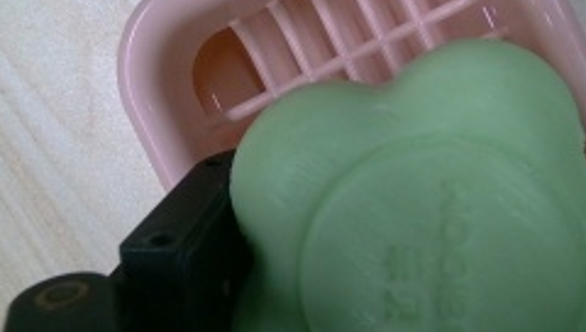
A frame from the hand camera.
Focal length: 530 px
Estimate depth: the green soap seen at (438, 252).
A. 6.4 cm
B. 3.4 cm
A
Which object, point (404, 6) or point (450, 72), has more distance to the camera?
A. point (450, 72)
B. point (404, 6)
B
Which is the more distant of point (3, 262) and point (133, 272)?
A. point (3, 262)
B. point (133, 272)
A
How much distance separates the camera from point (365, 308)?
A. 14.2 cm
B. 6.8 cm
B
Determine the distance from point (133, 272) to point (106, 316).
0.6 cm.
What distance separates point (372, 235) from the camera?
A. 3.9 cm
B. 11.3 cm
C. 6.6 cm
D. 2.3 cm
C
